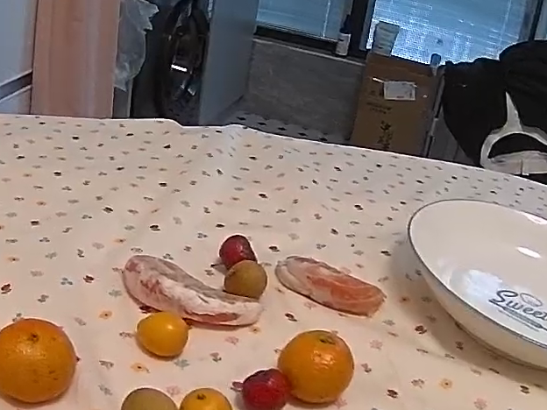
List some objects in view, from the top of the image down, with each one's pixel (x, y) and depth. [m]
- cardboard box: [398, 99], 2.536 m
- dark red round fruit: [236, 249], 0.430 m
- green-brown round fruit: [247, 279], 0.402 m
- sausage: [158, 284], 0.379 m
- sausage: [324, 284], 0.414 m
- orange fruit: [162, 335], 0.349 m
- orange fruit: [317, 365], 0.326 m

